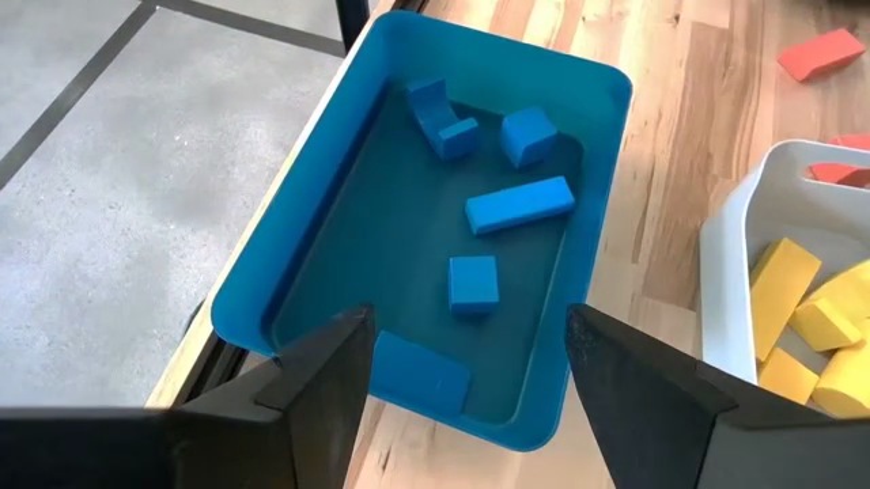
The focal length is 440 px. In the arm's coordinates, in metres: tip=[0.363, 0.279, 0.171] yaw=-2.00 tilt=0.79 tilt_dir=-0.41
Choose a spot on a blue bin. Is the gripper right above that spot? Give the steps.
Blue bin: at (360, 232)
Going straight down, the gripper lands at: (460, 403)
Error right in the picture ~ -0.069 m
Error up in the picture ~ 0.117 m
Picture right, in the arm's axes = (cos(yaw), sin(yaw)) = (cos(-2.00), sin(-2.00)) = (-0.416, -0.909)
Picture up, in the arm's axes = (-sin(yaw), cos(yaw)) = (0.909, -0.416)
Move = error right * picture right + error up * picture up = -0.069 * (-0.416, -0.909) + 0.117 * (0.909, -0.416) = (0.135, 0.014) m
Target = tip + move = (0.363, 0.279) + (0.135, 0.014) = (0.498, 0.293) m
Length of the move = sqrt(0.135**2 + 0.014**2) = 0.136 m
Lined up (within 0.02 m)? 0.136 >= 0.02, so no
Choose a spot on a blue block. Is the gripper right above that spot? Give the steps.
Blue block: at (526, 203)
Going straight down, the gripper lands at: (460, 403)
Error right in the picture ~ 0.050 m
Error up in the picture ~ 0.134 m
Picture right, in the arm's axes = (cos(yaw), sin(yaw)) = (cos(-2.00), sin(-2.00)) = (-0.416, -0.909)
Picture up, in the arm's axes = (-sin(yaw), cos(yaw)) = (0.909, -0.416)
Move = error right * picture right + error up * picture up = 0.050 * (-0.416, -0.909) + 0.134 * (0.909, -0.416) = (0.101, -0.101) m
Target = tip + move = (0.363, 0.279) + (0.101, -0.101) = (0.464, 0.178) m
Length of the move = sqrt(0.101**2 + (-0.101)**2) = 0.143 m
Lined up (within 0.02 m)? 0.143 >= 0.02, so no
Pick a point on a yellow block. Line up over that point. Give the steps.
Yellow block: at (786, 266)
Going straight down, the gripper lands at: (460, 403)
Error right in the picture ~ 0.222 m
Error up in the picture ~ 0.085 m
Picture right, in the arm's axes = (cos(yaw), sin(yaw)) = (cos(-2.00), sin(-2.00)) = (-0.416, -0.909)
Picture up, in the arm's axes = (-sin(yaw), cos(yaw)) = (0.909, -0.416)
Move = error right * picture right + error up * picture up = 0.222 * (-0.416, -0.909) + 0.085 * (0.909, -0.416) = (-0.015, -0.237) m
Target = tip + move = (0.363, 0.279) + (-0.015, -0.237) = (0.348, 0.042) m
Length of the move = sqrt((-0.015)**2 + (-0.237)**2) = 0.237 m
Lined up to begin with (within 0.02 m)? 0.237 >= 0.02, so no
